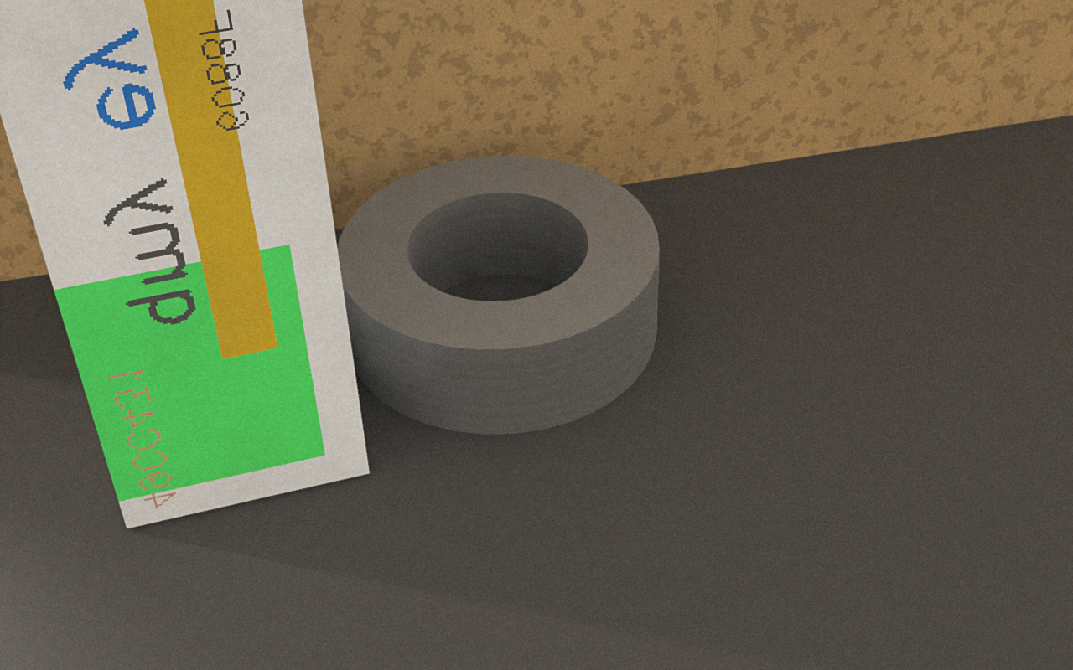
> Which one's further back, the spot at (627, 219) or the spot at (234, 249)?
The spot at (627, 219).
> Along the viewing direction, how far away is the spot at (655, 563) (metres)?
0.23 m.
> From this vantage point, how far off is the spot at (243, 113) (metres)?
0.19 m.
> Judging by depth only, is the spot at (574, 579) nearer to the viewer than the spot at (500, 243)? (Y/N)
Y.
